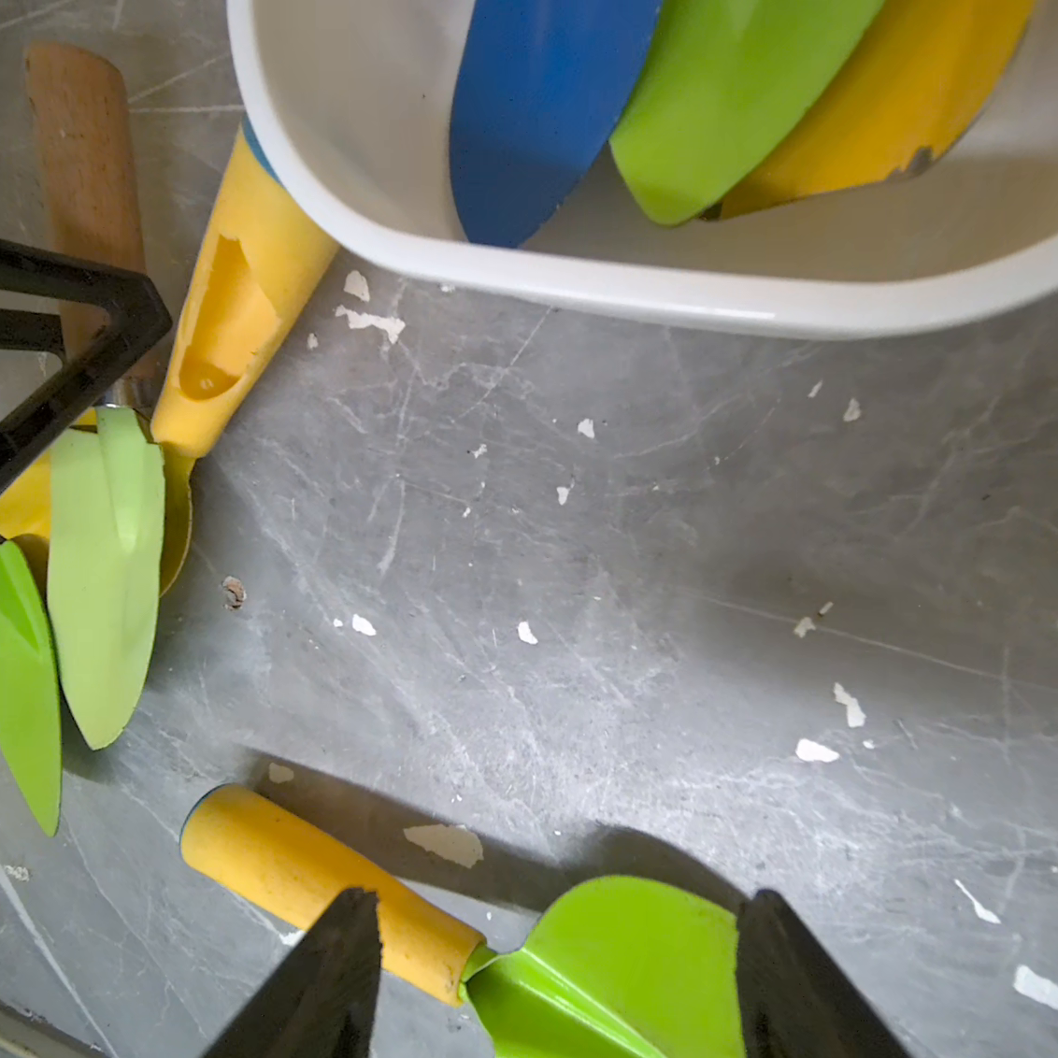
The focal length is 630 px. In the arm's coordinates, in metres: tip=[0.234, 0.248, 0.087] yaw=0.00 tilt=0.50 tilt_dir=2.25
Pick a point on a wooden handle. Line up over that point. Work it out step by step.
Wooden handle: at (70, 79)
Going straight down, the gripper lands at: (638, 739)
Offset right in the picture ≈ -0.149 m
Offset up in the picture ≈ 0.165 m
Picture right, in the arm's axes = (cos(yaw), sin(yaw)) = (cos(0.00), sin(0.00)) = (1.000, 0.000)
Picture up, in the arm's axes = (-sin(yaw), cos(yaw)) = (0.000, 1.000)
Move = offset right × picture right + offset up × picture up = -0.149 × (1.000, 0.000) + 0.165 × (0.000, 1.000) = (-0.149, 0.165) m
New position = tip + move = (0.234, 0.248) + (-0.149, 0.165) = (0.085, 0.413) m
Length of the move = √((-0.149)² + 0.165²) = 0.222 m
Lined up already (within 0.02 m)? 0.222 ≥ 0.02, so no
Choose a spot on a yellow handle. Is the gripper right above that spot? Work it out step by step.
Yellow handle: at (250, 847)
Going straight down, the gripper lands at: (638, 739)
Offset right in the picture ≈ -0.110 m
Offset up in the picture ≈ -0.036 m
Picture right, in the arm's axes = (cos(yaw), sin(yaw)) = (cos(0.00), sin(0.00)) = (1.000, 0.000)
Picture up, in the arm's axes = (-sin(yaw), cos(yaw)) = (0.000, 1.000)
Move = offset right × picture right + offset up × picture up = -0.110 × (1.000, 0.000) + (-0.036) × (0.000, 1.000) = (-0.110, -0.036) m
New position = tip + move = (0.234, 0.248) + (-0.110, -0.036) = (0.124, 0.212) m
Length of the move = √((-0.110)² + (-0.036)²) = 0.116 m
Lined up (within 0.02 m)? 0.116 ≥ 0.02, so no
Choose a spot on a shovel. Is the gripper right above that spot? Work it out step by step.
Shovel: at (898, 107)
Going straight down, the gripper lands at: (638, 739)
Offset right in the picture ≈ 0.050 m
Offset up in the picture ≈ 0.124 m
Picture right, in the arm's axes = (cos(yaw), sin(yaw)) = (cos(0.00), sin(0.00)) = (1.000, 0.000)
Picture up, in the arm's axes = (-sin(yaw), cos(yaw)) = (0.000, 1.000)
Move = offset right × picture right + offset up × picture up = 0.050 × (1.000, 0.000) + 0.124 × (0.000, 1.000) = (0.050, 0.124) m
New position = tip + move = (0.234, 0.248) + (0.050, 0.124) = (0.284, 0.372) m
Length of the move = √(0.050² + 0.124²) = 0.134 m
Lined up (within 0.02 m)? 0.134 ≥ 0.02, so no
